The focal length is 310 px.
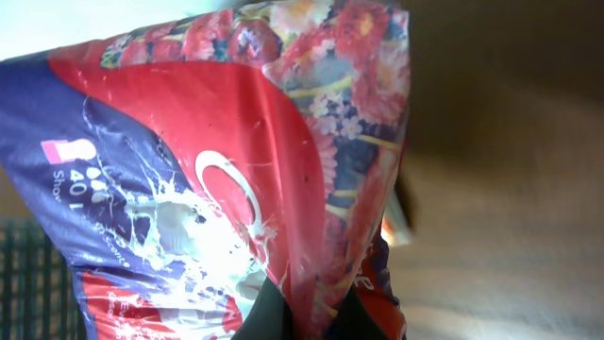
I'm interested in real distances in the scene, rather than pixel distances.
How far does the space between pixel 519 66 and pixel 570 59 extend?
2.1 centimetres

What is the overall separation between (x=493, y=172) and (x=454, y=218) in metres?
0.04

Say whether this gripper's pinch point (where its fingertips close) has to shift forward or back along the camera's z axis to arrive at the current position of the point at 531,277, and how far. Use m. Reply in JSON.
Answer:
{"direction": "forward", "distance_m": 0.070}

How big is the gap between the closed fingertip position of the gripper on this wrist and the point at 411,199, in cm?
14.4

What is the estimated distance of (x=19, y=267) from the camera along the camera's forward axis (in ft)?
1.52

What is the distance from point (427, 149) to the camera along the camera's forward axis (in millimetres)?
208

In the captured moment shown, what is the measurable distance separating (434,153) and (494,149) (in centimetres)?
3.5

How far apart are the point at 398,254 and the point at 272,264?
172 millimetres

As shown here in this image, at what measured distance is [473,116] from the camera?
18.8cm

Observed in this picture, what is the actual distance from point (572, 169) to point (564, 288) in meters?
0.06

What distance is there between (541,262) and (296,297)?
16.3 centimetres

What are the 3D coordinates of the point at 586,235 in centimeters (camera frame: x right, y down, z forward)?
(14.2, 3.3, 15.0)

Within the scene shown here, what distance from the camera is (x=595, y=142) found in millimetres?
149

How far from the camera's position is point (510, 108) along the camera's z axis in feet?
0.57

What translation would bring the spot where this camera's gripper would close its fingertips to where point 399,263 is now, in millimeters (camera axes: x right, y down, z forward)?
(73, 33, 126)

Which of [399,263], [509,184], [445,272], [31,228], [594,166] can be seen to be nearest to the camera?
[594,166]

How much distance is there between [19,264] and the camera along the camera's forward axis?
0.46m

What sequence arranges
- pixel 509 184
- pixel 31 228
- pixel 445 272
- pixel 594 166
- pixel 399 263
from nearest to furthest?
pixel 594 166
pixel 509 184
pixel 445 272
pixel 399 263
pixel 31 228

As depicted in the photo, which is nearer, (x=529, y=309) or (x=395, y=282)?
(x=529, y=309)

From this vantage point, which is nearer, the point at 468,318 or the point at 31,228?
the point at 468,318

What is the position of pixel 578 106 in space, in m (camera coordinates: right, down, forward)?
(0.141, -0.031, 0.153)

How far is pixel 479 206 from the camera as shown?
0.18 meters

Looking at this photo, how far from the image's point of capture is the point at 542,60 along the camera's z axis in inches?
6.46

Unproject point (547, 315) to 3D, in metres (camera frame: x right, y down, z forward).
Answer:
(0.131, 0.077, 0.160)

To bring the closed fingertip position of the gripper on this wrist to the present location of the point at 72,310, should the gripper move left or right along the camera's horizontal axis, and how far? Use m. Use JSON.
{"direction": "left", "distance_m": 0.377}

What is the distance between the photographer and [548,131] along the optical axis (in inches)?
6.34

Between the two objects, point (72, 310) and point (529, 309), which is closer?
point (529, 309)
